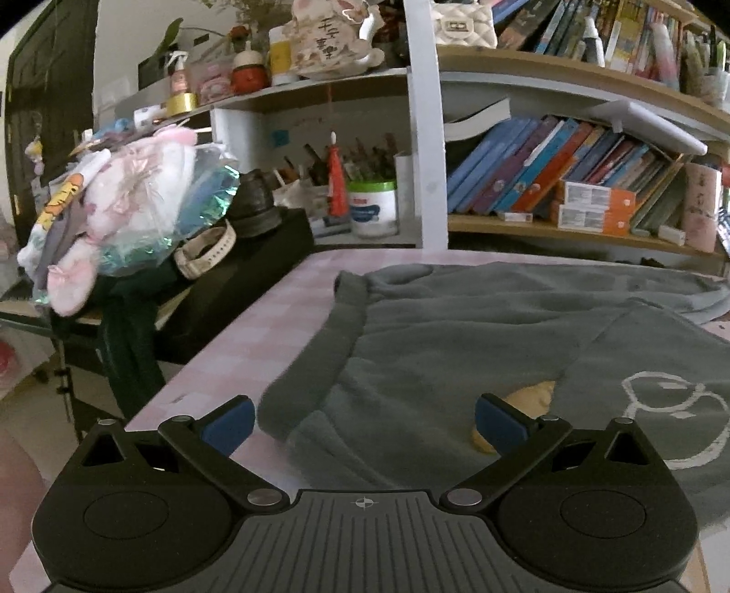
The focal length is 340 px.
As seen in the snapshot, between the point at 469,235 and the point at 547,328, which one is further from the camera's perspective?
the point at 469,235

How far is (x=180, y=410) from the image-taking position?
21.4 centimetres

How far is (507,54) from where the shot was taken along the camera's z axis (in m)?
0.367

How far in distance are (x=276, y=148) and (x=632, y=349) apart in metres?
0.846

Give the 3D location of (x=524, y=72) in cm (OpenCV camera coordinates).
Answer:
(27.1, -41.5, 42.5)

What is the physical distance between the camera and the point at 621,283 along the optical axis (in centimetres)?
32.5

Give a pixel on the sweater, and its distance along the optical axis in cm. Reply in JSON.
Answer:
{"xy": [479, 329], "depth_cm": 23.4}

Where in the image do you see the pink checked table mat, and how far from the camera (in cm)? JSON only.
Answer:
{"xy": [274, 333], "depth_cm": 30.9}

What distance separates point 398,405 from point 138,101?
1117 mm

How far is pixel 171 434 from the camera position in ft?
0.250

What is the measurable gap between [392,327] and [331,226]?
42.8 centimetres

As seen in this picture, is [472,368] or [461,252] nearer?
[472,368]

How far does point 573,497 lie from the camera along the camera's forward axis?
5.1 cm

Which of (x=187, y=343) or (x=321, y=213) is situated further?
(x=321, y=213)

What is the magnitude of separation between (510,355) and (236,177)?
36.9 centimetres

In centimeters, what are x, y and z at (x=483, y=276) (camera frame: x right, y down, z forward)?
(13.0, -4.3, 36.0)

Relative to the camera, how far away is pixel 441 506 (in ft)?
0.185

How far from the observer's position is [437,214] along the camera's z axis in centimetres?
49.1

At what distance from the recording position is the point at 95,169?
0.313 metres
